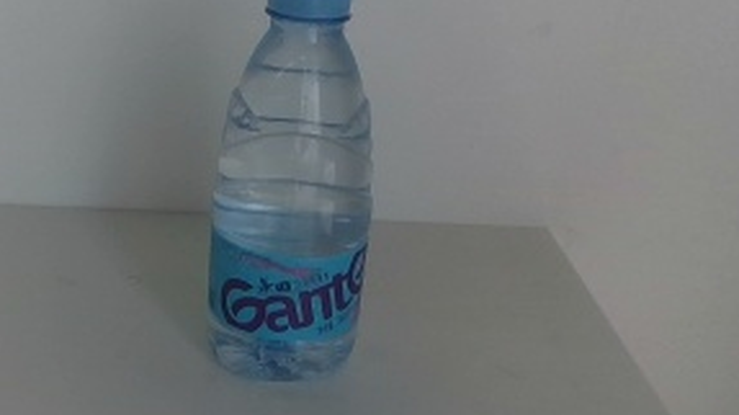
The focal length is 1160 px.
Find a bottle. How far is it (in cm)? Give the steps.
Pixel: (292, 184)
Edge pixels: (221, 169), (370, 178)
Size in the image = sqrt((370 - 221)^2 + (178 - 169)^2) = 149 px
Actual size: about 6.2 cm
Distance from the camera = focal length * actual size / size in the image = 1160 * 6.2 / 149 = 48.3 cm
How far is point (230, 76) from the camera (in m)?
0.632
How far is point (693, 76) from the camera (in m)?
0.648
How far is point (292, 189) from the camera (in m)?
0.472
